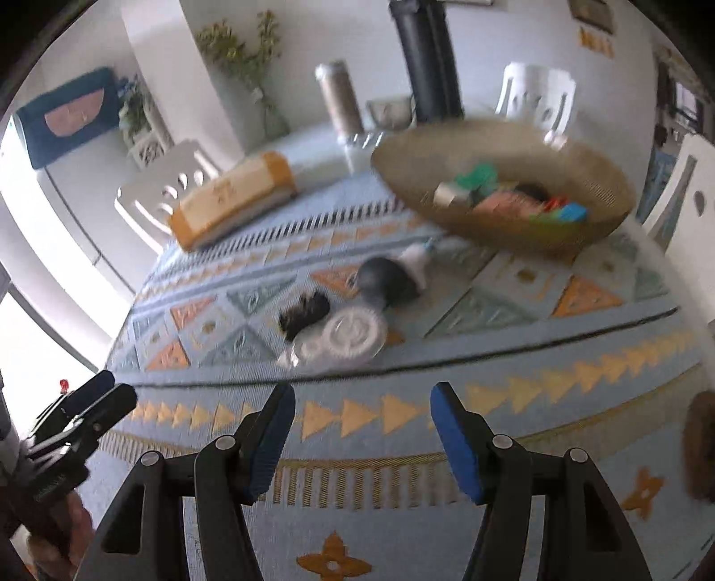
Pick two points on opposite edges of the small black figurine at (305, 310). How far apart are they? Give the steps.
True size ~ 4.3 cm
Edges: (280, 329), (326, 296)
Size in pixels = sqrt((326 - 280)**2 + (329 - 296)**2) = 57 px
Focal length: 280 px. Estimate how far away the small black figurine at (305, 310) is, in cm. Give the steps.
Depth = focal length * true size / size in pixels = 280 * 4.3 / 57 = 21.1 cm
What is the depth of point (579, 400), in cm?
12.7
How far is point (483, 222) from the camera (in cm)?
15.0
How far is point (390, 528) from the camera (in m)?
0.116
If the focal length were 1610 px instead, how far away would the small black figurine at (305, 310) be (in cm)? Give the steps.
Depth = focal length * true size / size in pixels = 1610 * 4.3 / 57 = 121.5 cm
